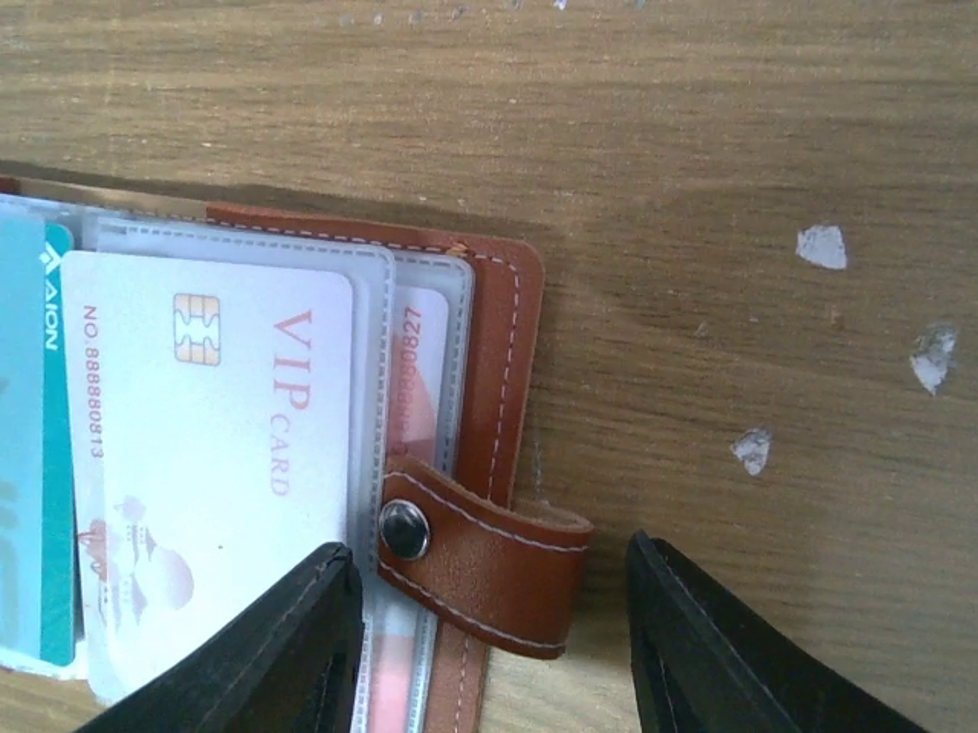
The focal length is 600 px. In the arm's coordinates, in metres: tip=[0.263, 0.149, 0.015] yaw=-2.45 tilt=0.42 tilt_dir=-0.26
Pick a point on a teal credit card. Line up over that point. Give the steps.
Teal credit card: pixel (35, 458)
Where the gripper would land: (494, 574)
Error right in the picture ≈ -0.087 m
Error up in the picture ≈ 0.015 m
Picture right, in the arm's axes = (cos(yaw), sin(yaw)) = (cos(-2.45), sin(-2.45)) = (-0.770, -0.638)
Picture up, in the arm's axes = (-sin(yaw), cos(yaw)) = (0.638, -0.770)
Move = error right * picture right + error up * picture up = -0.087 * (-0.770, -0.638) + 0.015 * (0.638, -0.770) = (0.077, 0.044) m
Target = tip + move = (0.263, 0.149) + (0.077, 0.044) = (0.340, 0.193) m
Length of the move = sqrt(0.077^2 + 0.044^2) = 0.089 m
Lined up to begin with (within 0.02 m)? 0.089 >= 0.02, so no
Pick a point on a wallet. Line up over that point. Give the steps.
Wallet: pixel (497, 573)
Where the gripper would land: (494, 574)
Error right in the picture ≈ 0.002 m
Error up in the picture ≈ 0.004 m
Picture right, in the arm's axes = (cos(yaw), sin(yaw)) = (cos(-2.45), sin(-2.45)) = (-0.770, -0.638)
Picture up, in the arm's axes = (-sin(yaw), cos(yaw)) = (0.638, -0.770)
Move = error right * picture right + error up * picture up = 0.002 * (-0.770, -0.638) + 0.004 * (0.638, -0.770) = (0.001, -0.004) m
Target = tip + move = (0.263, 0.149) + (0.001, -0.004) = (0.264, 0.145) m
Length of the move = sqrt(0.001^2 + (-0.004)^2) = 0.004 m
Lined up to begin with (within 0.02 m)? 0.004 < 0.02, so yes
